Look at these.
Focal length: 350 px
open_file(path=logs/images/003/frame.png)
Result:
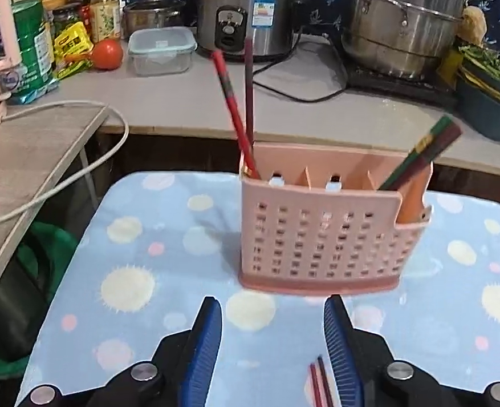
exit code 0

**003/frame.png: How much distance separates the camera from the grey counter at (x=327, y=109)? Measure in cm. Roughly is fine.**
The camera is 63 centimetres from the grey counter at (x=327, y=109).

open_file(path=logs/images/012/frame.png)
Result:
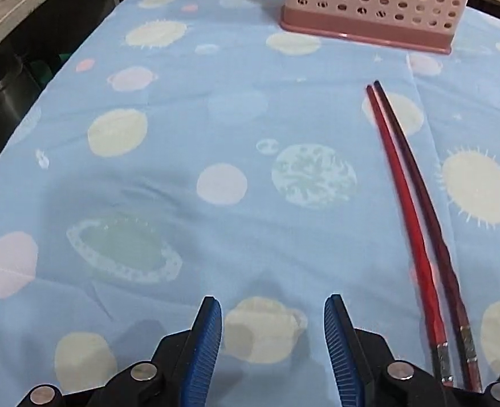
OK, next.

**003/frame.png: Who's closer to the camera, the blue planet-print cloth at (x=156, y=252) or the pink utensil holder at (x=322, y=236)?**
Should be the pink utensil holder.

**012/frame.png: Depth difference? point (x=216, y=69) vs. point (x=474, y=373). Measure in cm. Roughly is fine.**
Something like 14 centimetres.

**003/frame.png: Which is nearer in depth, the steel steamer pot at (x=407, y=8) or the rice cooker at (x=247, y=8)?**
Looks like the steel steamer pot.

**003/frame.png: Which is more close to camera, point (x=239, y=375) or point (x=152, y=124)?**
Point (x=239, y=375), by the look of it.

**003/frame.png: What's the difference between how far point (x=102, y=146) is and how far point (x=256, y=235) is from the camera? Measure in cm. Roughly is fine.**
Point (x=102, y=146) is farther by 36 centimetres.

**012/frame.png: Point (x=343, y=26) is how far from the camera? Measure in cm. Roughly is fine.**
I'd say 30 centimetres.

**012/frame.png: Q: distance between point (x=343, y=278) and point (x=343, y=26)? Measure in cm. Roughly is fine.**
I'd say 25 centimetres.

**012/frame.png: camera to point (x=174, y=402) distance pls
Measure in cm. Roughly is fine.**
Somewhere near 7 centimetres.

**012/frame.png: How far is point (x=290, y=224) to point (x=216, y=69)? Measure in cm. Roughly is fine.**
I get 15 centimetres.

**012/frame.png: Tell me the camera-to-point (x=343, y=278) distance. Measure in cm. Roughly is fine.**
It's about 17 centimetres away.

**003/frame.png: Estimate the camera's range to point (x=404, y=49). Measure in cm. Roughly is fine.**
Looks like 63 centimetres.

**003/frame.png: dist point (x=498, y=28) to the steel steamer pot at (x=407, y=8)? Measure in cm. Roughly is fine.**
Roughly 50 centimetres.

